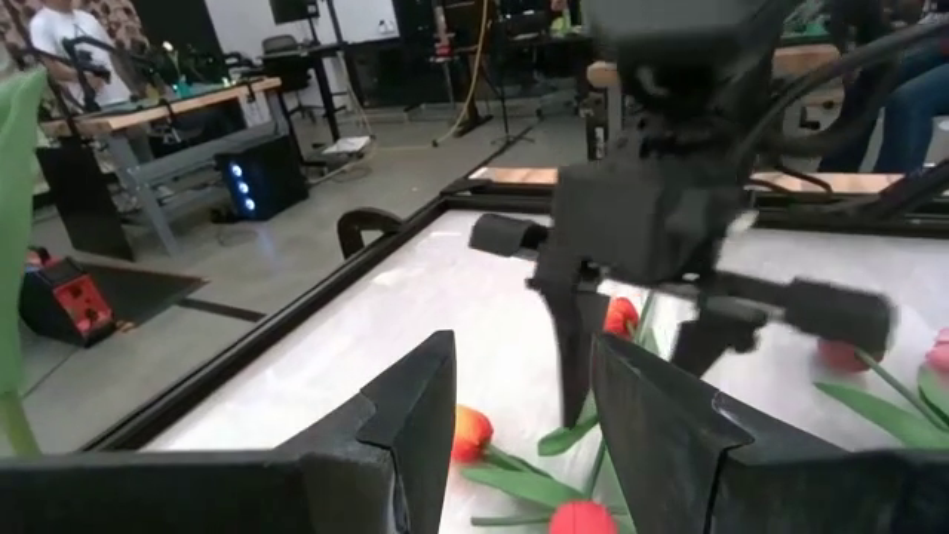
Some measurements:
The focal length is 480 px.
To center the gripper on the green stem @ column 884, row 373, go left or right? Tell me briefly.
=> Pretty sure it's right.
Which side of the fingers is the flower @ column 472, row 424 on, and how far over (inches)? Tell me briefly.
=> That's 0.6 inches left.
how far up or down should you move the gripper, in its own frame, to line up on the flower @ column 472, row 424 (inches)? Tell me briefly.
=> Around 5.3 inches down, I think.
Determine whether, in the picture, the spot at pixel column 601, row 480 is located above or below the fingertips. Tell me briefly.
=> In the picture, the spot at pixel column 601, row 480 is below the fingertips.
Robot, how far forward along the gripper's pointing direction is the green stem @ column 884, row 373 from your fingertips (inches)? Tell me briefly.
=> Looks like 6.4 inches.
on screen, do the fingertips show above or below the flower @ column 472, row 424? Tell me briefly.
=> The fingertips appear above the flower @ column 472, row 424 in the photo.
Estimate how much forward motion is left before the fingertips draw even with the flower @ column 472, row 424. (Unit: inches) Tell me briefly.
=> Close to 5.9 inches.
